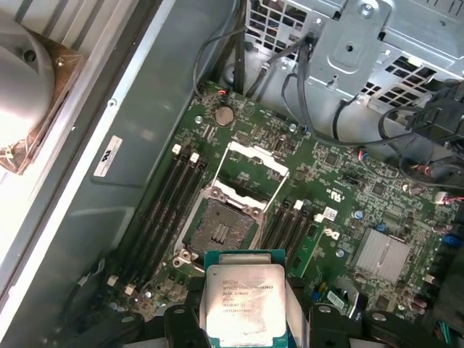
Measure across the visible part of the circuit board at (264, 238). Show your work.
True size: about 29.7 cm
Endpoints: (149, 187), (410, 304)
Size in the image = sqrt((410 - 149)^2 + (304 - 187)^2) = 286 px
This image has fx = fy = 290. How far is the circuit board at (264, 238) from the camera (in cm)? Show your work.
Distance from the camera = focal length * true size / size in the image = 290 * 29.7 / 286 = 30.1 cm
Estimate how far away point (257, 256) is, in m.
0.164
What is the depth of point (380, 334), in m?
0.100
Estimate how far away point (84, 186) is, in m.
0.187
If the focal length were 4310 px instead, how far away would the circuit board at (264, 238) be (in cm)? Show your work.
Distance from the camera = focal length * true size / size in the image = 4310 * 29.7 / 286 = 447.6 cm
